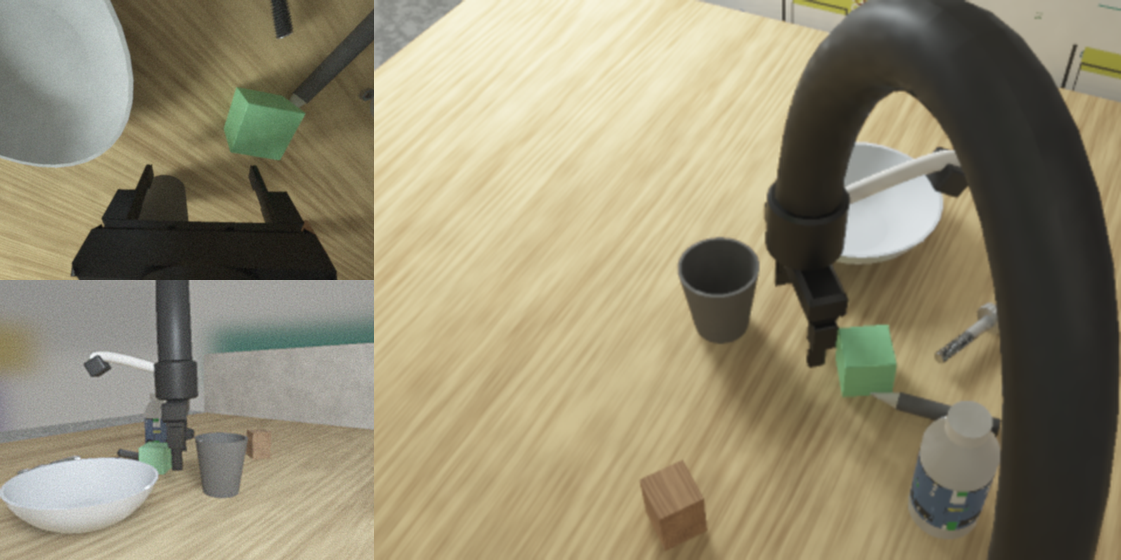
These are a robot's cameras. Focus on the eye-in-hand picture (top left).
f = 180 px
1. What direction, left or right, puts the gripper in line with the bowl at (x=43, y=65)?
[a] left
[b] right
[a] left
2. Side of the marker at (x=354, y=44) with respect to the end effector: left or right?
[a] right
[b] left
[a] right
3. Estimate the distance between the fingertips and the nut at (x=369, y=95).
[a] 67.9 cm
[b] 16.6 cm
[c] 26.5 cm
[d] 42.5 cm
[b] 16.6 cm
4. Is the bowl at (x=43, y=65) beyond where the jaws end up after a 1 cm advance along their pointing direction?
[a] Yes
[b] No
[a] Yes
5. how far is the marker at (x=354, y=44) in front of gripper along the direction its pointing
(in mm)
16 mm
